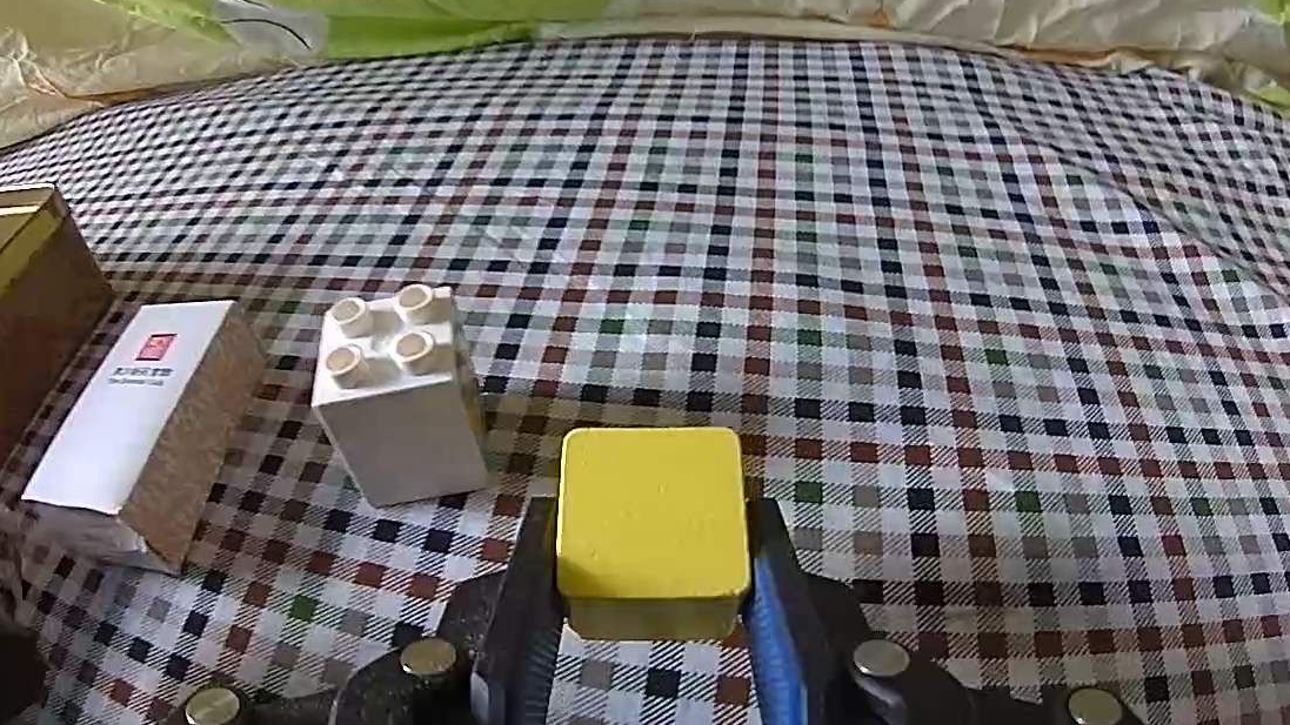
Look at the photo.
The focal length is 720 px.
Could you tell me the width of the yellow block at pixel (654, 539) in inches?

~1.1 inches

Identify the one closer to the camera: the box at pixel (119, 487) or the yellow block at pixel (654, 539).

The yellow block

